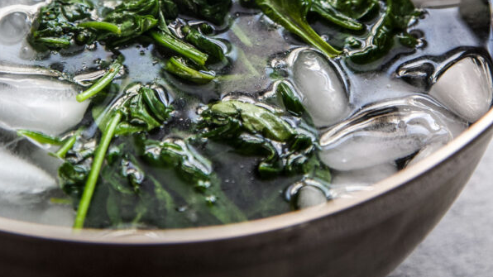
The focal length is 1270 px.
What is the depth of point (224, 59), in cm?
43.2
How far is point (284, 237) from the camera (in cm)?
32.7
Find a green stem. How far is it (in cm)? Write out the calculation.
Position in the image: (95, 171)
Opposite edges: (74, 229), (116, 110)
Size in the image = sqrt((116 - 74)**2 + (229 - 110)**2) = 126 px
Actual size ~ 3.8 cm
Distance from the camera = focal length * actual size / size in the image = 1270 * 3.8 / 126 = 38.3 cm
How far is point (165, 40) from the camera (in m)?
0.430
